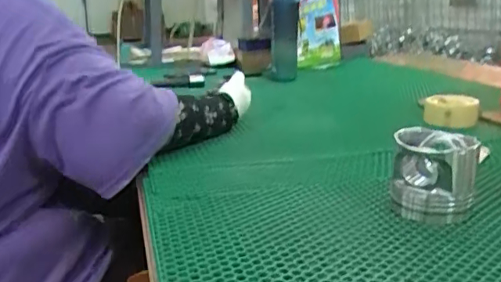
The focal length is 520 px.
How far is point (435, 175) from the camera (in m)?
0.574
